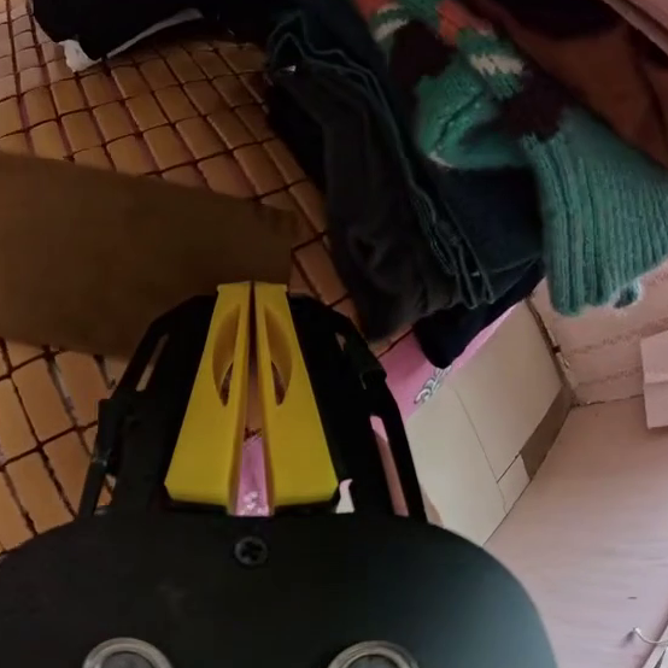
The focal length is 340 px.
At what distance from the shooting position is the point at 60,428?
126mm

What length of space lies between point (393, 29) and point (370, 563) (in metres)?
0.180

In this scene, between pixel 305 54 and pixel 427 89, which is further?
pixel 305 54

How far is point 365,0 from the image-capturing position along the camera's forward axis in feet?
0.367

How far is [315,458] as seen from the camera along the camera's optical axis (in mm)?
68

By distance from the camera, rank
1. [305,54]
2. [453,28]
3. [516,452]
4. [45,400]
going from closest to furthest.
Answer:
[453,28], [45,400], [305,54], [516,452]

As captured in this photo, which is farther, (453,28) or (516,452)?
(516,452)

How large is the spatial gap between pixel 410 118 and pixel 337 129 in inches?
2.70

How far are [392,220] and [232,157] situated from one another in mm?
114

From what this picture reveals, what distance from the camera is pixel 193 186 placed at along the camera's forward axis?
0.164 meters

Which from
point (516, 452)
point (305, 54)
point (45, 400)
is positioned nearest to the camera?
point (45, 400)

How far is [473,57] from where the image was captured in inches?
3.67

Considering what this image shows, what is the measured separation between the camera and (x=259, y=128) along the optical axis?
211 mm

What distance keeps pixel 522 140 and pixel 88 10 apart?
0.908 feet

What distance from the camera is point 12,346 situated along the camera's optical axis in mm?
120

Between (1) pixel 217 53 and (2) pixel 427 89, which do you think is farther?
(1) pixel 217 53

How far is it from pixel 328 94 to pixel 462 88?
0.380 feet

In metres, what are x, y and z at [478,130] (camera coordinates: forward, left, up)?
(0.114, -0.061, 0.076)

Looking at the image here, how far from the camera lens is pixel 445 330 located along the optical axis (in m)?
0.208

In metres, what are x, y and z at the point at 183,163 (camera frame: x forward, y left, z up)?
(0.180, 0.093, 0.108)

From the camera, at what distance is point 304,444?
2.77 inches

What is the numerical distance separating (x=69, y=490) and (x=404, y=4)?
0.272 m

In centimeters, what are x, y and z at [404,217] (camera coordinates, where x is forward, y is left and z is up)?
(18.5, -4.2, 6.4)
